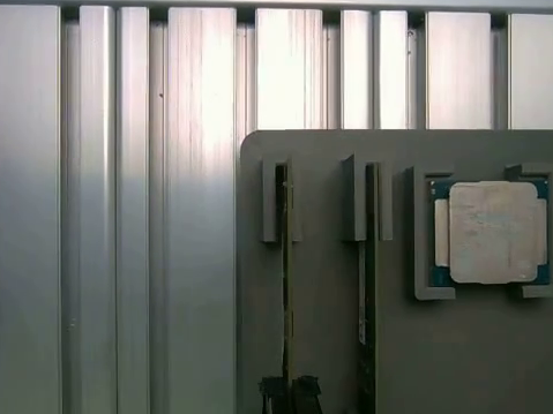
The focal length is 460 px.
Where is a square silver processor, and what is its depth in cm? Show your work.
Position in the image: (495, 217)
Opposite edges: (497, 181), (497, 283)
Size in the image = 283 - 181 = 102 px
Actual size ≈ 4.3 cm
Distance from the camera = focal length * actual size / size in the image = 460 * 4.3 / 102 = 19.4 cm
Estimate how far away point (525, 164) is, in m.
0.20
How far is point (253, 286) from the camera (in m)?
0.20
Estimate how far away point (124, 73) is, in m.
0.21
